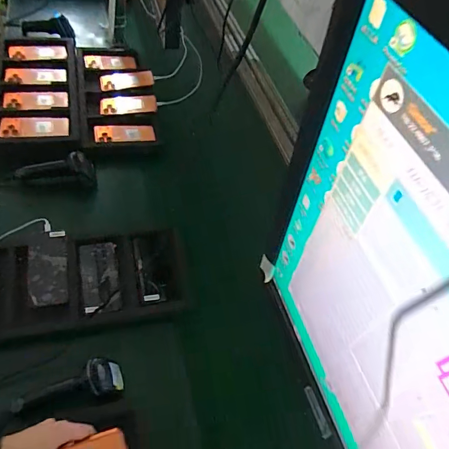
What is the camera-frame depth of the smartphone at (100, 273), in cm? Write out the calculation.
Edges: (96, 242), (101, 312)
True span parallel to the image plane ≈ 14.9 cm
Span in pixels = √((101 - 96)² + (312 - 242)²) = 70 px
Focal length ≈ 390 px
Depth = focal length × true span / span in pixels = 390 × 14.9 / 70 = 83.0 cm
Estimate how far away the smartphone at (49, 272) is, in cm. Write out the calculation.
Edges: (46, 237), (48, 306)
True span parallel to the image plane ≈ 14.4 cm
Span in pixels = √((48 - 46)² + (306 - 237)²) = 69 px
Depth = focal length × true span / span in pixels = 390 × 14.4 / 69 = 81.4 cm
